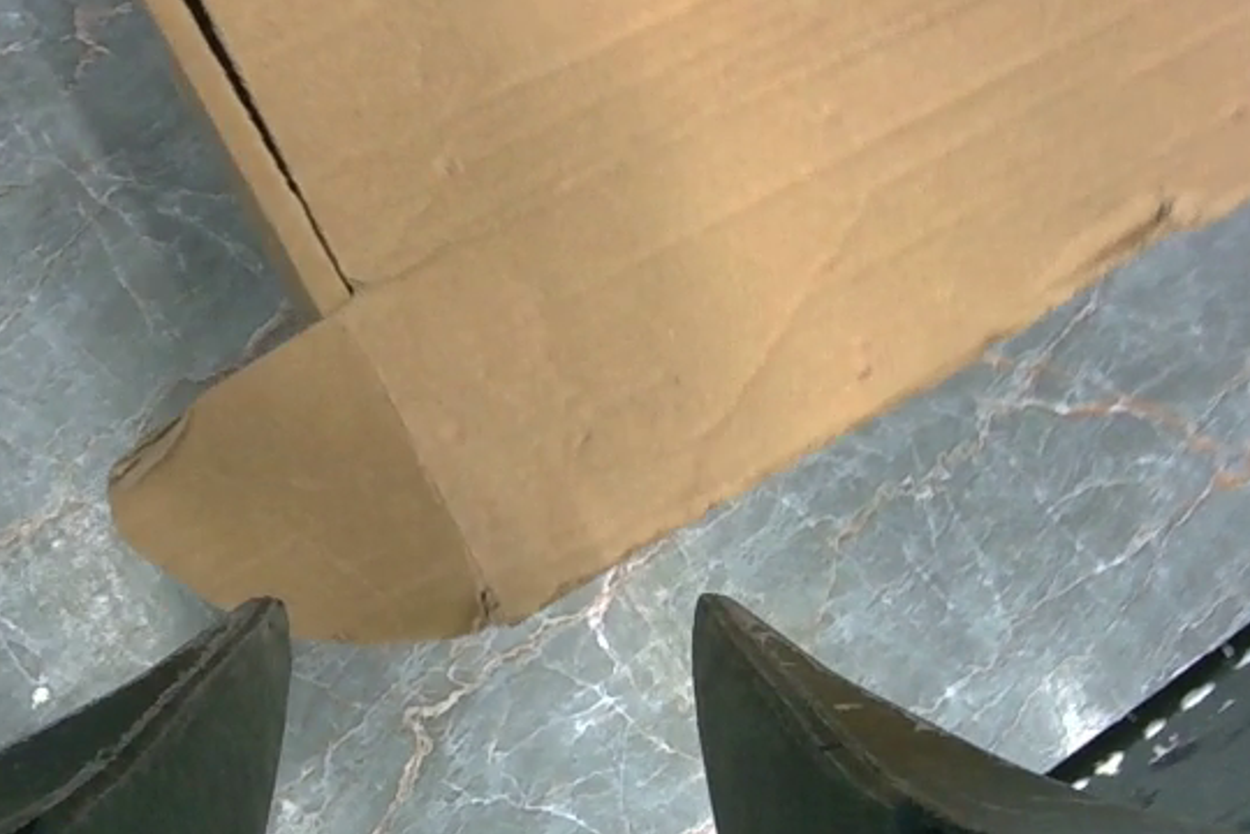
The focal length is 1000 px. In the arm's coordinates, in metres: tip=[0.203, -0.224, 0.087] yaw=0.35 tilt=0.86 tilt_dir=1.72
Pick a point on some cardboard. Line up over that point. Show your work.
Cardboard: pixel (690, 177)
Going straight down, the gripper lands at: (468, 604)
Offset right in the image ≈ 0.038 m
Offset up in the image ≈ 0.069 m
Image right, in the arm's axes = (cos(yaw), sin(yaw)) = (cos(0.35), sin(0.35)) = (0.939, 0.343)
Image up, in the arm's axes = (-sin(yaw), cos(yaw)) = (-0.343, 0.939)
Move = offset right × image right + offset up × image up = 0.038 × (0.939, 0.343) + 0.069 × (-0.343, 0.939) = (0.012, 0.078) m
New position = tip + move = (0.203, -0.224) + (0.012, 0.078) = (0.215, -0.146) m
Length of the move = √(0.012² + 0.078²) = 0.079 m
Lined up already (within 0.02 m)? 0.079 ≥ 0.02, so no
